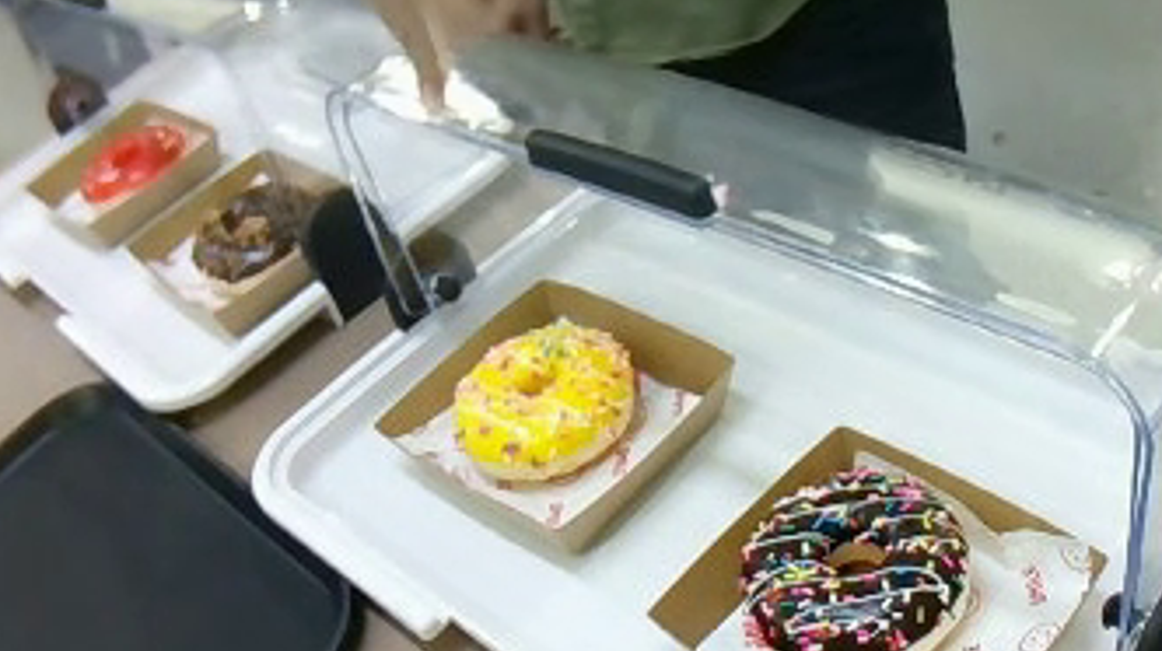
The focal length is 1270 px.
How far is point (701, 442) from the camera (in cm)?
62.0
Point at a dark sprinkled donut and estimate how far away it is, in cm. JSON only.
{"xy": [852, 568], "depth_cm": 50.8}
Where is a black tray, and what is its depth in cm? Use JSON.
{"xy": [82, 638], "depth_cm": 61.0}
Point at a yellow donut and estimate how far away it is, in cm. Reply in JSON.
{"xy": [544, 404], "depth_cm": 60.5}
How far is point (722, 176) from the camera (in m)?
0.455
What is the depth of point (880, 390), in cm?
62.2
